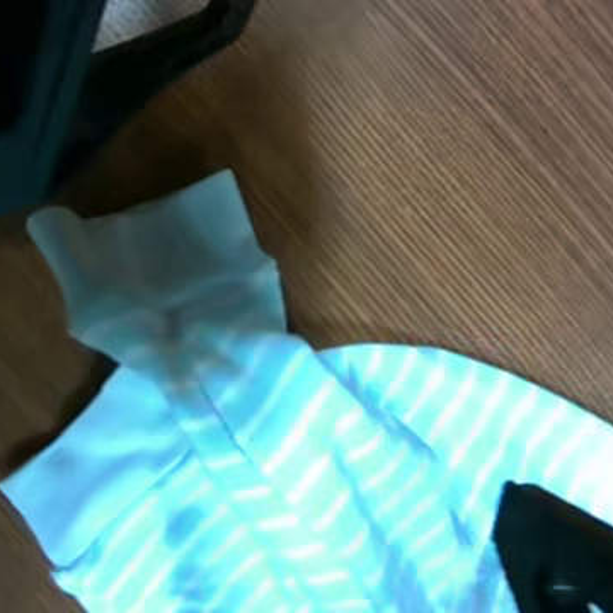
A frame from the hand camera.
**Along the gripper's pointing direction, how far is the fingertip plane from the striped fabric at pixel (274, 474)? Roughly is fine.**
2 inches.

